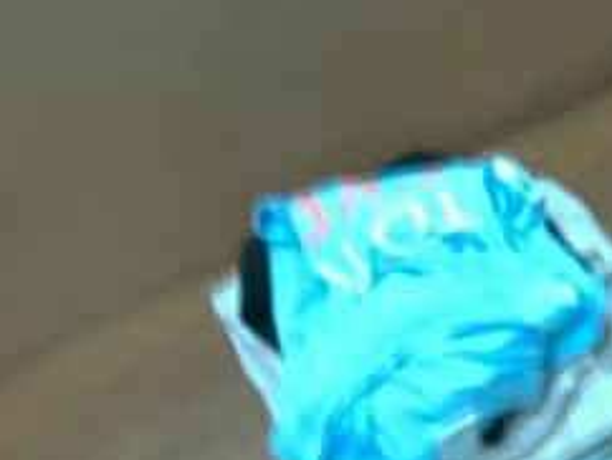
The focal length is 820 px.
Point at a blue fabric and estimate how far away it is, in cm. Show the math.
Location: (436, 302)
Edges: (281, 340), (601, 315)
Apparent span = √((601 - 281)² + (340 - 315)²) = 321 px
Physical span ≈ 20.2 cm
Depth = focal length · physical span / apparent span = 820 · 20.2 / 321 = 51.6 cm
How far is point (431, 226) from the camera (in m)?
0.538
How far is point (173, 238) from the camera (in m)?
0.722
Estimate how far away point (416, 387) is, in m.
0.479
